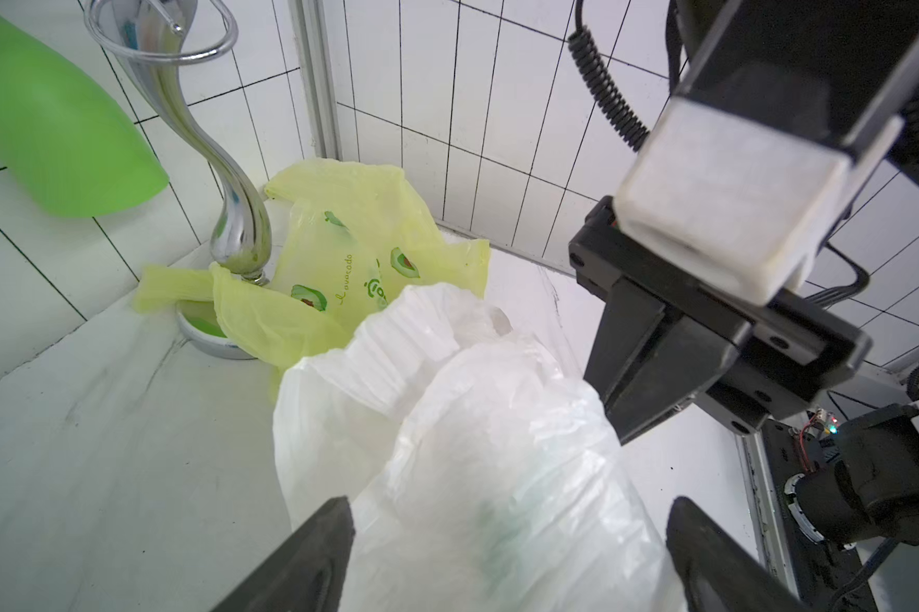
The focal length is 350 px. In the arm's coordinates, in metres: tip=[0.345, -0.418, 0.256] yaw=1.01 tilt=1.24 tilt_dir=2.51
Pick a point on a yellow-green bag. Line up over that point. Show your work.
Yellow-green bag: pixel (362, 244)
Where the gripper would land: (495, 522)
Offset right in the picture ~ -0.114 m
Offset up in the picture ~ 0.259 m
Picture right, in the arm's axes = (cos(yaw), sin(yaw)) = (cos(1.01), sin(1.01)) = (0.532, 0.847)
Picture up, in the arm's axes = (-sin(yaw), cos(yaw)) = (-0.847, 0.532)
Move = offset right * picture right + offset up * picture up = -0.114 * (0.532, 0.847) + 0.259 * (-0.847, 0.532) = (-0.280, 0.041) m
Target = tip + move = (0.345, -0.418) + (-0.280, 0.041) = (0.065, -0.377) m
Distance to move = sqrt((-0.280)**2 + 0.041**2) = 0.283 m
Lined up before the move (within 0.02 m)? 0.283 >= 0.02, so no
